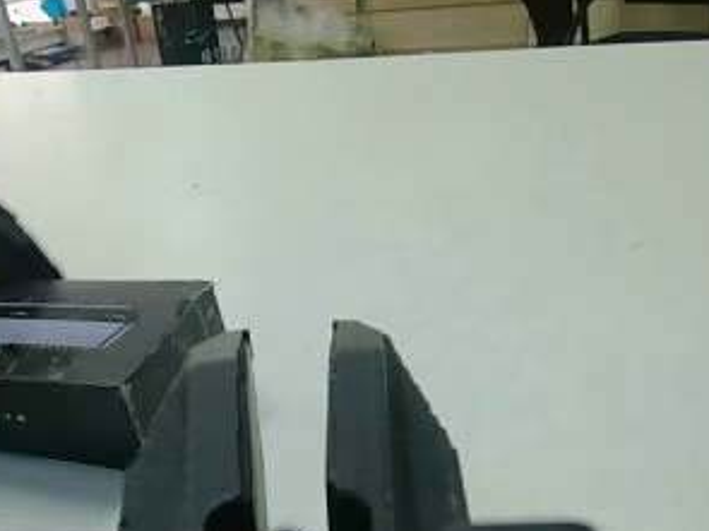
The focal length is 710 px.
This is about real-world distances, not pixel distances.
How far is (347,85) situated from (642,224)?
0.370 meters

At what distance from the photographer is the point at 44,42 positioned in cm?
388.7

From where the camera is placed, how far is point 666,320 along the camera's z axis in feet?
0.763

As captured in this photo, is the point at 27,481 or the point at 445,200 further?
the point at 445,200

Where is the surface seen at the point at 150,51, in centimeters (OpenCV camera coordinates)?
(-108.7, -112.2, 392.4)

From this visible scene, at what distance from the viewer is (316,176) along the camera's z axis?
40.3 centimetres

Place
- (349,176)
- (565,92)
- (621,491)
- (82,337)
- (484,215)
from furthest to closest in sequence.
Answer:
1. (565,92)
2. (349,176)
3. (484,215)
4. (82,337)
5. (621,491)

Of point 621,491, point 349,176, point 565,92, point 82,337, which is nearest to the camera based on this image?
point 621,491

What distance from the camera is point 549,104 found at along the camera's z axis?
496mm

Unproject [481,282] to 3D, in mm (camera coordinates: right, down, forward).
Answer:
(47, 7, 268)

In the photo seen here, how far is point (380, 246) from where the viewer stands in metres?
0.306

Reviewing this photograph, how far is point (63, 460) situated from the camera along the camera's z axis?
0.185 m

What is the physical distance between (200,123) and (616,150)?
11.80 inches

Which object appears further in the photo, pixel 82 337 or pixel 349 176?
pixel 349 176

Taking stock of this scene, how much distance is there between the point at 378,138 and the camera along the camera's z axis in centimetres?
46.3

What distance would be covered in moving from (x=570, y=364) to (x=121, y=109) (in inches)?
20.26

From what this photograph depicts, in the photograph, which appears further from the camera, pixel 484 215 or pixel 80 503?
pixel 484 215

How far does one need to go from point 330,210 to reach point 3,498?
0.697 ft

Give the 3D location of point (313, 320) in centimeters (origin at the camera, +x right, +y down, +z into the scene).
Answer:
(-1.4, 1.9, 25.1)

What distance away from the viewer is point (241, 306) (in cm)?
26.4

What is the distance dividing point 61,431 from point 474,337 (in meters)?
0.129

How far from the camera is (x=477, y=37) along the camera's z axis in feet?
8.666

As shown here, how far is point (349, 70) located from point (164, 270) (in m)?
0.414
